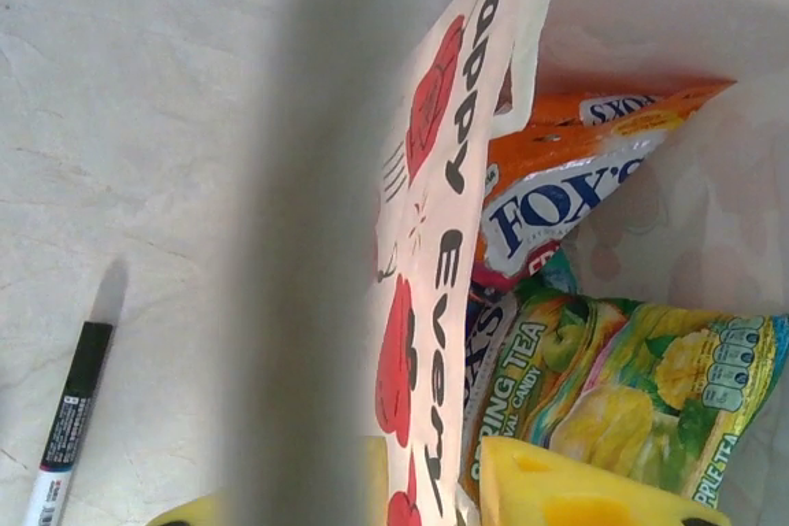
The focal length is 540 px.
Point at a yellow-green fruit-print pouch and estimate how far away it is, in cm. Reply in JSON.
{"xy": [644, 391], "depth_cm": 19.0}
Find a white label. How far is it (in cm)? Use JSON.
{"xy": [43, 518], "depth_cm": 28.6}
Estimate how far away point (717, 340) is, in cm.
18.6
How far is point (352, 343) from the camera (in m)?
0.35
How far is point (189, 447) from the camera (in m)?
0.32
